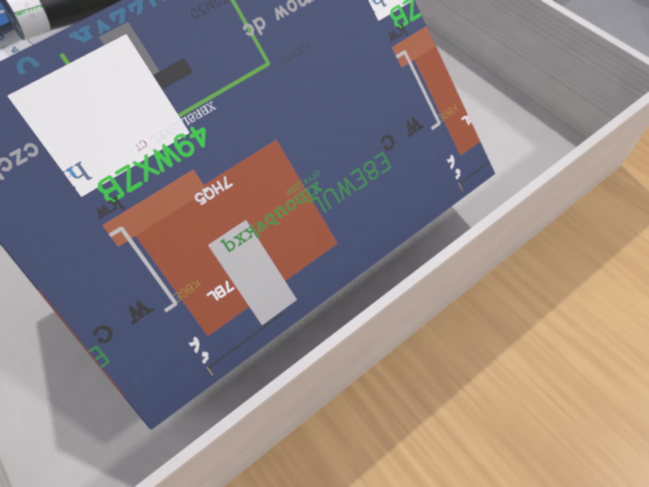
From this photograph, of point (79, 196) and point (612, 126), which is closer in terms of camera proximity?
point (79, 196)

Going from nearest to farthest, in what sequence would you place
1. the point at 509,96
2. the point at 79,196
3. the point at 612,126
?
the point at 79,196
the point at 612,126
the point at 509,96

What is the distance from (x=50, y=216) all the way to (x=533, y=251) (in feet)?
0.85

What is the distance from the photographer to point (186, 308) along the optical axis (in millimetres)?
229

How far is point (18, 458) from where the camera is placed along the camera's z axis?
27.6cm

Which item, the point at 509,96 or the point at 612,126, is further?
the point at 509,96

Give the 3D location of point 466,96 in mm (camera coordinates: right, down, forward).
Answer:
(102, -106, 379)

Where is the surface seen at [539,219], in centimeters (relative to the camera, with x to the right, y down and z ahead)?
(12.2, -1.4, 30.0)

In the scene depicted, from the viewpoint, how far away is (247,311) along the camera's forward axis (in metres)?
0.24

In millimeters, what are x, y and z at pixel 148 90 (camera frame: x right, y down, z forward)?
(-72, -62, 215)

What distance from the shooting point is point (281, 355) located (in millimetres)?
294

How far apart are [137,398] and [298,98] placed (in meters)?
0.15

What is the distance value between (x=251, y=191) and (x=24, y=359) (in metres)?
0.18

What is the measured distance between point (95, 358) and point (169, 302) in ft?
0.12

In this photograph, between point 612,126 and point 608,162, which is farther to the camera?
point 608,162

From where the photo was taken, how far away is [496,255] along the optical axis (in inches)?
11.61

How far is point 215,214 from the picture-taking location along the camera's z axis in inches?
9.05

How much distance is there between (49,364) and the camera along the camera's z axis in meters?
0.30

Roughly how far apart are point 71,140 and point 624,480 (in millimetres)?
292

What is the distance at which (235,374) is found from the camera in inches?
11.43

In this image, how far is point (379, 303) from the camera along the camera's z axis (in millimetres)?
228

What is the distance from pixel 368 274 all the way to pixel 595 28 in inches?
7.53

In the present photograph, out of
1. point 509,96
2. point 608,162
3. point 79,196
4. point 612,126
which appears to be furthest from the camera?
point 509,96
